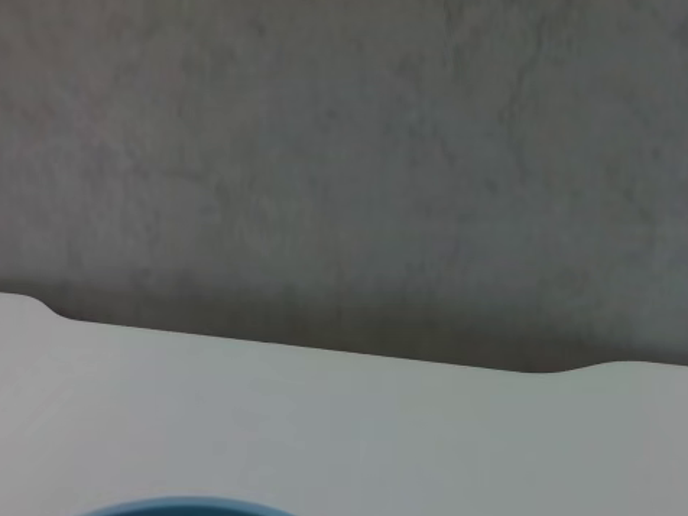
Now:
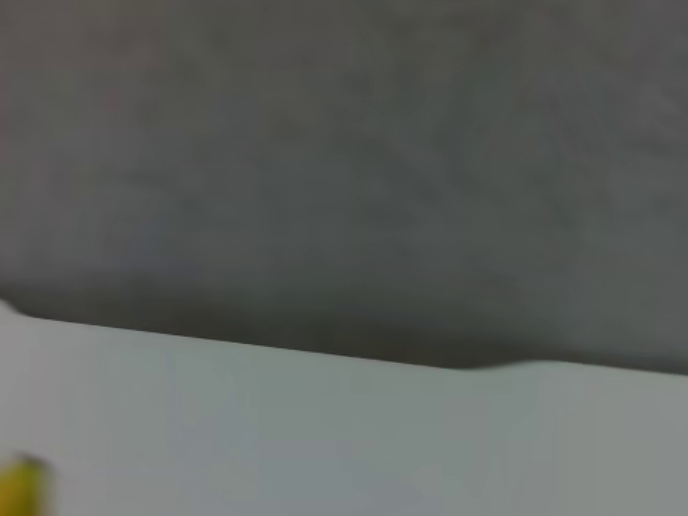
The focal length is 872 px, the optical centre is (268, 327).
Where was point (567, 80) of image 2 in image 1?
[676, 70]
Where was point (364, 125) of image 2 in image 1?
[449, 122]
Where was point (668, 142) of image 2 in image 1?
out of view
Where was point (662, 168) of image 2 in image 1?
out of view
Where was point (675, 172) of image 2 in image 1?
out of view
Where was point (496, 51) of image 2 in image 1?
[597, 41]
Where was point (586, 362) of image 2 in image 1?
out of view
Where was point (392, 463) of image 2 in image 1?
[492, 492]
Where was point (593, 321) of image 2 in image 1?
out of view
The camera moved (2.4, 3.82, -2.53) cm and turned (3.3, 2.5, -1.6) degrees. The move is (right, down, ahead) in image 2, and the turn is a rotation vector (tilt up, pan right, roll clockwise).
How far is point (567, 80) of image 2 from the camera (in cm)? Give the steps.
Same point in image 1: (676, 70)
Lens distortion: small
With the camera's turn undone = (676, 70) rotated by (-3.3, -2.5, 1.6) degrees = (631, 139)
Disparity in x = 631 - 567 = 64 px
Pixels from centre = 631 - 268 = 363 px
Depth = (focal length × move right - pixels from centre × move ahead) / disparity = (872 × 2.4 - 363 × (-2.53)) / 64 = (2092.8 - (-918.39)) / 64 = 3011.19 / 64 = 47.0 cm
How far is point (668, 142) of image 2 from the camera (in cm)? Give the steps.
Same point in image 1: out of view, so can't triangulate
Depth by eye ≈ 48.1 cm
